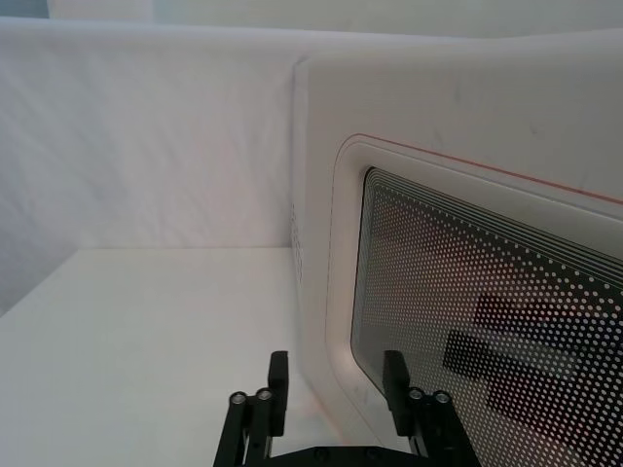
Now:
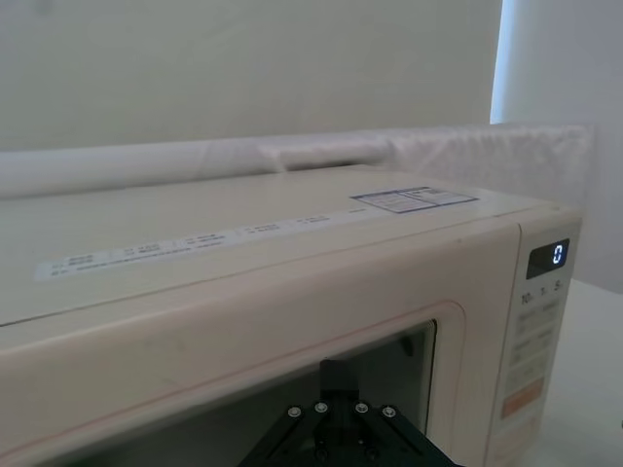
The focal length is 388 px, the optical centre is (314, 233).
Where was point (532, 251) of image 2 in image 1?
out of view
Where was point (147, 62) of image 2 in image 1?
out of view
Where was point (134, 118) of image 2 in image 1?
[394, 19]
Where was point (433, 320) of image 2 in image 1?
out of view
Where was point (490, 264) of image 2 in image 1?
out of view
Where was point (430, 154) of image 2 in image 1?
out of view
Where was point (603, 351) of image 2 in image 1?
out of view
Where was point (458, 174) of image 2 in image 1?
out of view
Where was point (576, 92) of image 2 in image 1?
out of view
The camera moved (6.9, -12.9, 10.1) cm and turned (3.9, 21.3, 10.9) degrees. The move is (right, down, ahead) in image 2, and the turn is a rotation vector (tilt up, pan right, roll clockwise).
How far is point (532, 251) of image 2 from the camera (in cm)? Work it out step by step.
Match in image 1: out of view, so can't triangulate
Depth by eye: about 27.8 cm
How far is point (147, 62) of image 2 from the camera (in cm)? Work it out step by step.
Match in image 1: out of view, so can't triangulate
Depth by eye: about 46.6 cm
